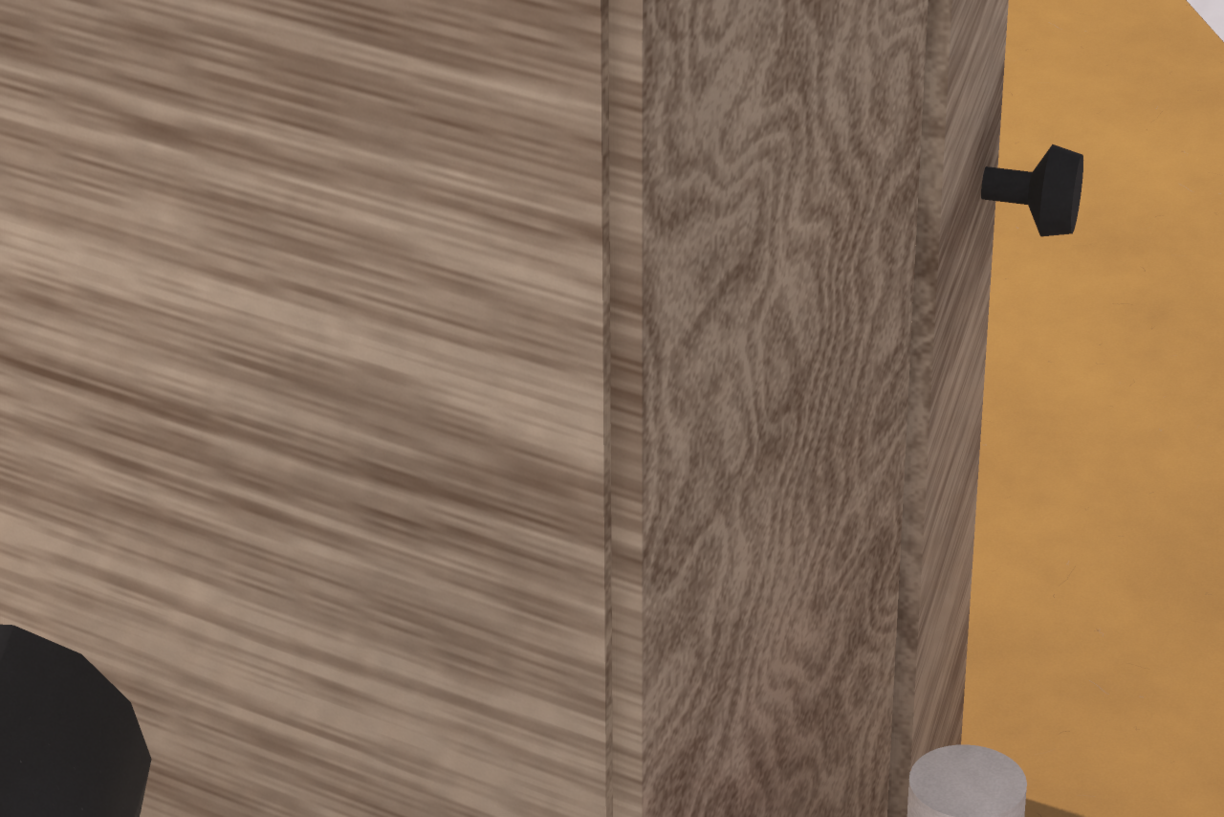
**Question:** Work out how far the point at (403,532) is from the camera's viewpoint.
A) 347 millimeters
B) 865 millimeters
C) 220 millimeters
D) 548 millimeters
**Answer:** B) 865 millimeters

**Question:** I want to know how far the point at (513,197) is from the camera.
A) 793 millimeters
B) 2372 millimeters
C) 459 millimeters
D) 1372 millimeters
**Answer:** A) 793 millimeters

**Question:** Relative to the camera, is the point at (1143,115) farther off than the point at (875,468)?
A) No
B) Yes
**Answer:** B) Yes

